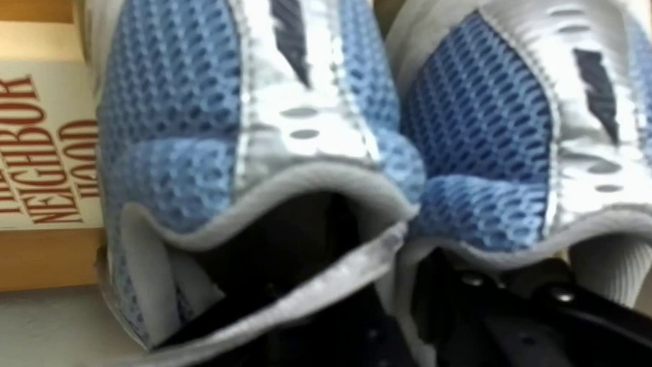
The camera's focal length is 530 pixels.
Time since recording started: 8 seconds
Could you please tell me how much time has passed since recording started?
8 seconds have passed since recording started.
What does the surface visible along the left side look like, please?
It looks like light brown wood, with a pale grey area below it.
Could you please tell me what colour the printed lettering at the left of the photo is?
The printed lettering is red.
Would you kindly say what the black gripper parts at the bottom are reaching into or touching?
A pair of blue and silver sneakers
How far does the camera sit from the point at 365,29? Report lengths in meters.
about 0.109 metres
